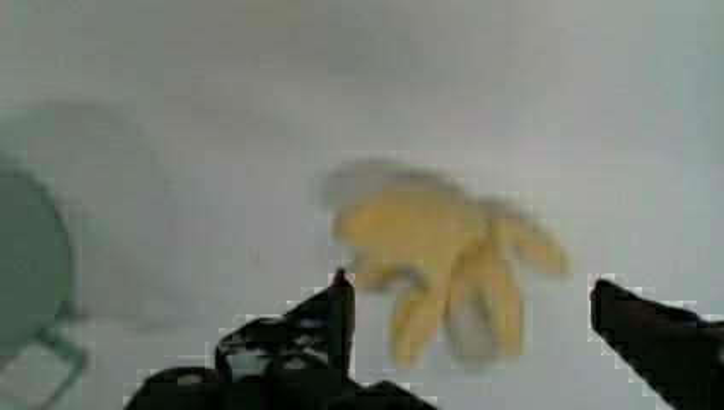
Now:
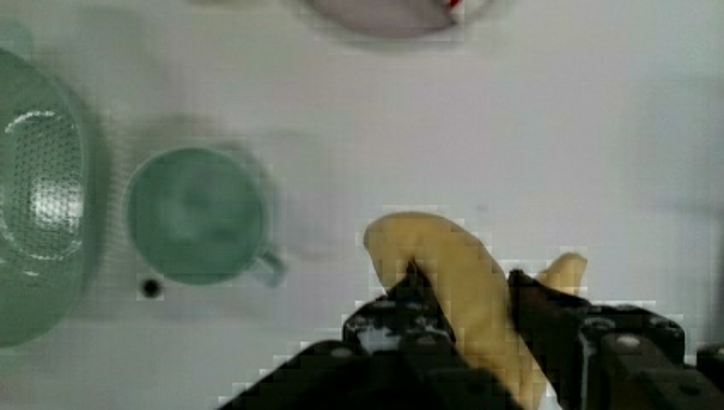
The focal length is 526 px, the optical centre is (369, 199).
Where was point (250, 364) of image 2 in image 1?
out of view
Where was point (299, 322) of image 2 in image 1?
out of view
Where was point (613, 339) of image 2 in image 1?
on the gripper
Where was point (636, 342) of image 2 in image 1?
on the gripper
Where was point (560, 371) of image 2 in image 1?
on the gripper
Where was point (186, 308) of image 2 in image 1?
out of view
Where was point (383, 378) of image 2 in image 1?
on the gripper
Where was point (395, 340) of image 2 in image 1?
on the gripper
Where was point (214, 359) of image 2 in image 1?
out of view
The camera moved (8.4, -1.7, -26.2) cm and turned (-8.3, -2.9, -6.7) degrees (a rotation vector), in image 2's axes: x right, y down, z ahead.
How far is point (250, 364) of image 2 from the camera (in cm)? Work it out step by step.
Match in image 1: out of view, so can't triangulate
Depth by eye ≈ 50.0 cm
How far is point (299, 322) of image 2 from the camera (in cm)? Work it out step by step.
Match in image 1: out of view, so can't triangulate
Depth by eye ≈ 50.2 cm
